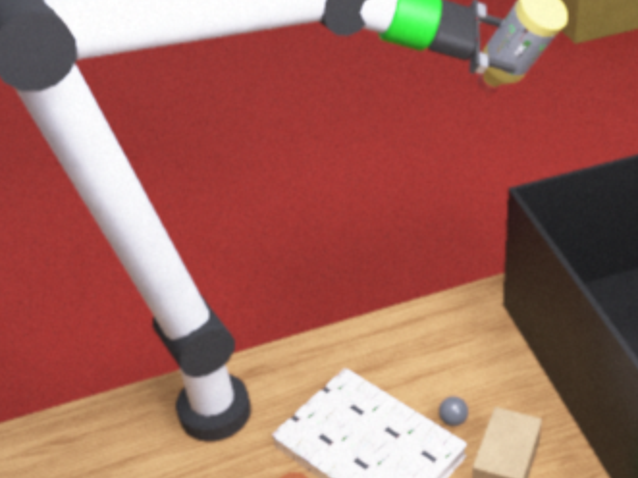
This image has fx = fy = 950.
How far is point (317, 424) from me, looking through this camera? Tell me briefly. From where the picture was taken, point (317, 424) is about 1.21 metres away.
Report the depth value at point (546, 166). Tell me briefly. The distance from the camera to point (546, 166) is 2.73 metres.
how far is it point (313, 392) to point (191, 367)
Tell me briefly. Measured in 3D, the distance from point (313, 392) to point (191, 367) is 0.21 metres.
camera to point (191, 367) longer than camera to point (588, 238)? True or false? false
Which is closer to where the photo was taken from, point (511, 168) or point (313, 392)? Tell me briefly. Between point (511, 168) and point (313, 392), the one that comes first in depth is point (313, 392).
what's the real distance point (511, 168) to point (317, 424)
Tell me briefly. Measured point to point, point (511, 168) and point (317, 424) are 1.69 metres apart.
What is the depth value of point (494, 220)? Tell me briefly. Along the camera's viewing axis, point (494, 220) is 2.57 metres out.
